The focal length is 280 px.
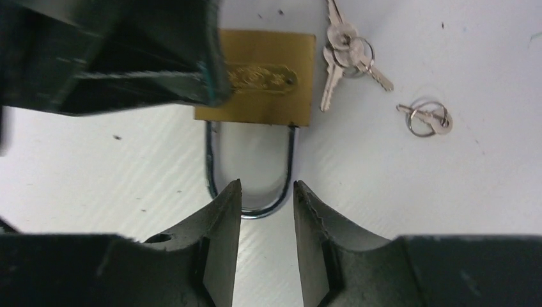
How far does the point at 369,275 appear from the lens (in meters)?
0.045

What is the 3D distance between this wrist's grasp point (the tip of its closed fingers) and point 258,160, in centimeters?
2.8

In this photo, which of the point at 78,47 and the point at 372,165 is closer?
the point at 78,47

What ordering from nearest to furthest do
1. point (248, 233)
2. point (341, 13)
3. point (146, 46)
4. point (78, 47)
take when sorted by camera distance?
point (78, 47)
point (146, 46)
point (341, 13)
point (248, 233)

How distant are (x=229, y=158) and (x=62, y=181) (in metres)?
0.110

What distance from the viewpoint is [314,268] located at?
77 millimetres

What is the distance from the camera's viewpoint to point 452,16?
16.1 centimetres

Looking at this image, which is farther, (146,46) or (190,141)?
(190,141)

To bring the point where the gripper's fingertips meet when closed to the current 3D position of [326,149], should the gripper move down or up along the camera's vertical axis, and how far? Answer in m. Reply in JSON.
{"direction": "up", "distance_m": 0.020}

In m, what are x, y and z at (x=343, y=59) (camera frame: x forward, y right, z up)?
(0.163, 0.044, 0.056)

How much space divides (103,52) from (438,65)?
0.570 ft

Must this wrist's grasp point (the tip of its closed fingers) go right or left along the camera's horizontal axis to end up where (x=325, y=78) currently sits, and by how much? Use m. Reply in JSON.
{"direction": "right", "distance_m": 0.035}

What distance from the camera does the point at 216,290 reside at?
0.078 m

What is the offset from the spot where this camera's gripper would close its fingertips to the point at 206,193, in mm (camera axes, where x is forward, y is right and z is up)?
(27, -39, -8)

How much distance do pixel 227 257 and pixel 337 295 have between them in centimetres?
4.9

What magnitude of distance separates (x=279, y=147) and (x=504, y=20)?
15.1 centimetres

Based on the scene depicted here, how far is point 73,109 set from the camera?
0.090 meters

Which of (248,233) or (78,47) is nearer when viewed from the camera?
(78,47)

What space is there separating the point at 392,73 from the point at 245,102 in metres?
0.090

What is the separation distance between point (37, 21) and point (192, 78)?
56mm

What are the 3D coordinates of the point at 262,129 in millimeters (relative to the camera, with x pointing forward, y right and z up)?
(171, -4, 15)

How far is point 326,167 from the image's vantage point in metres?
0.174

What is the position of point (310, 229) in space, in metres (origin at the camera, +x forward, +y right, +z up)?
(0.085, 0.013, -0.023)

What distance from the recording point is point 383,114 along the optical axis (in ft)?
0.554

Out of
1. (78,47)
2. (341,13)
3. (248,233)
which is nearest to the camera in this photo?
(78,47)

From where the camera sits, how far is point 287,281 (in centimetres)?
18.5

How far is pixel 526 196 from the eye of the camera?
17.5 cm
